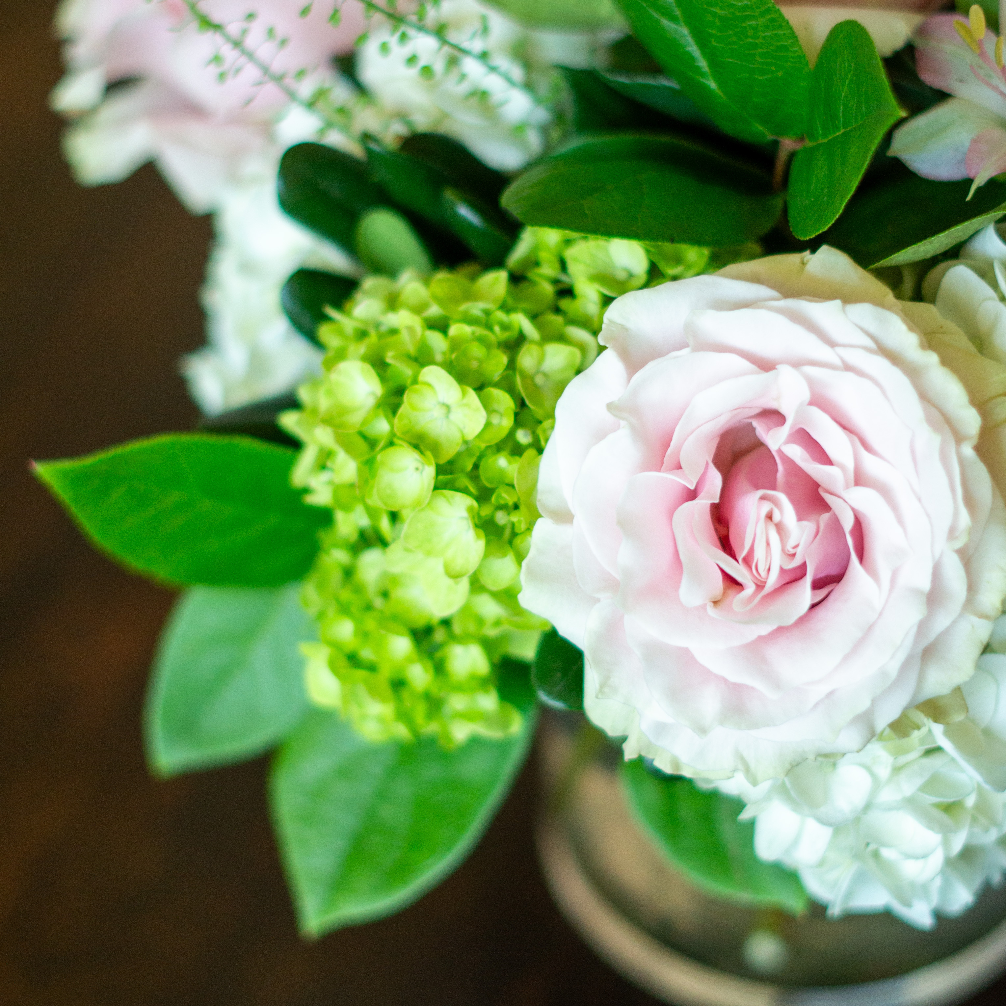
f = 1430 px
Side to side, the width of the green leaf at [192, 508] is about 0.031 meters.
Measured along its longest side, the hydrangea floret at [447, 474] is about 0.100 meters.
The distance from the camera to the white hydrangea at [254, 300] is 0.358 meters.
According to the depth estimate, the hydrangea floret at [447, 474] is 0.265 meters from the camera.
